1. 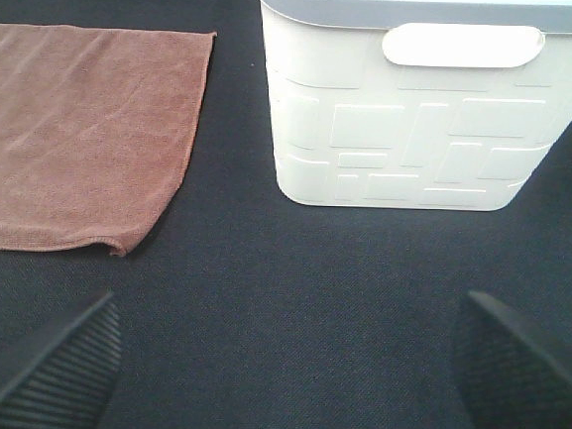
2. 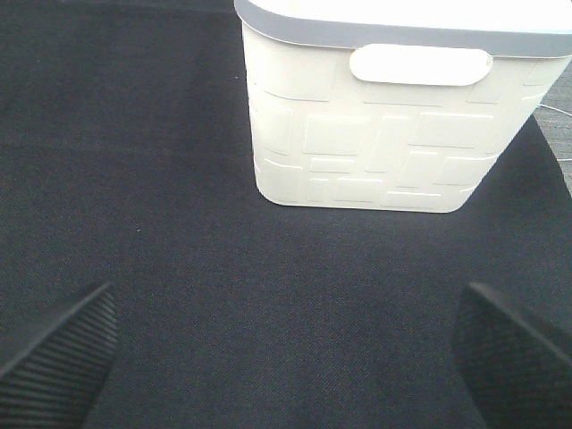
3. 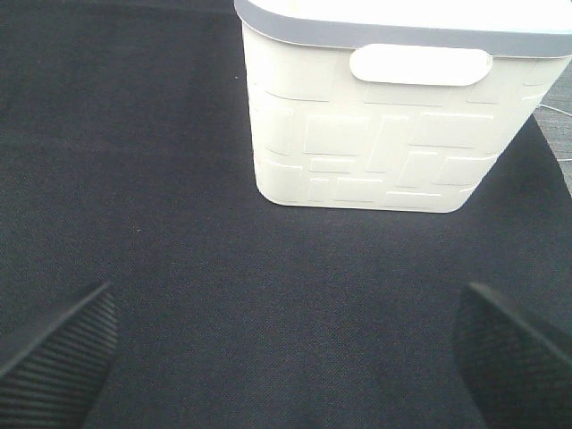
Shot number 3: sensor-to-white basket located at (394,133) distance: 34 centimeters.
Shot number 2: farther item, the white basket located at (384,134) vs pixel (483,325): The white basket located at (384,134).
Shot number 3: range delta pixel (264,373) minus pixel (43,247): -5 centimeters.
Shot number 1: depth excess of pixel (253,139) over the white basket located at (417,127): 13 centimeters.
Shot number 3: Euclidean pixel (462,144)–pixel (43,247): 35 centimeters.
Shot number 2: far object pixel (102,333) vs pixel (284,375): Pixel (284,375).
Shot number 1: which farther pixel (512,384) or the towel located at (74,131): The towel located at (74,131).
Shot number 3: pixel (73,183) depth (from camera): 42 centimeters.
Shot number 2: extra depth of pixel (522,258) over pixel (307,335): 5 centimeters.
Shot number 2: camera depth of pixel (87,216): 40 centimeters.
